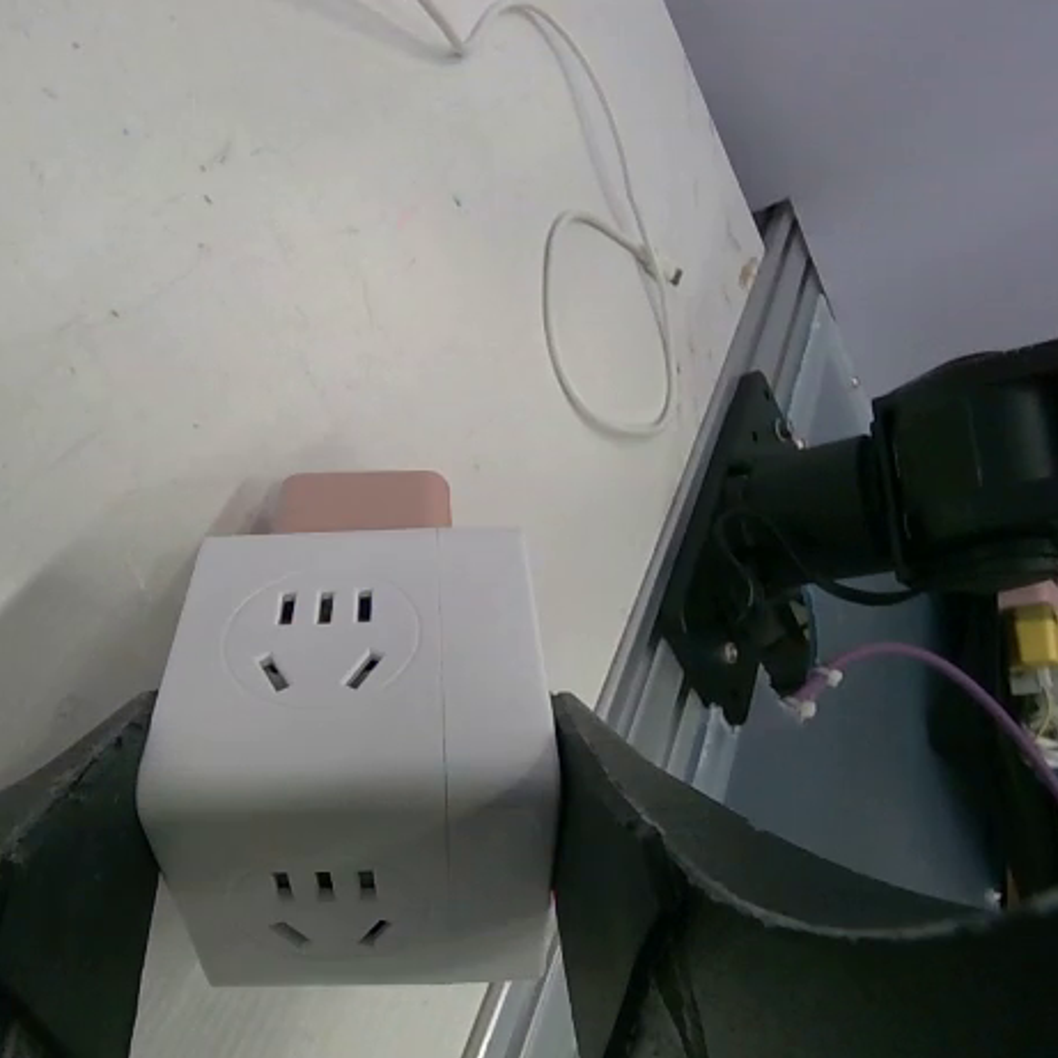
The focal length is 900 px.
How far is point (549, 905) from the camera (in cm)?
13.5
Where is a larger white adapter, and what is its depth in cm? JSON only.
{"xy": [347, 786], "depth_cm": 12.0}
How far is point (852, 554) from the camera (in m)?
0.38
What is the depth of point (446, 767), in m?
0.12
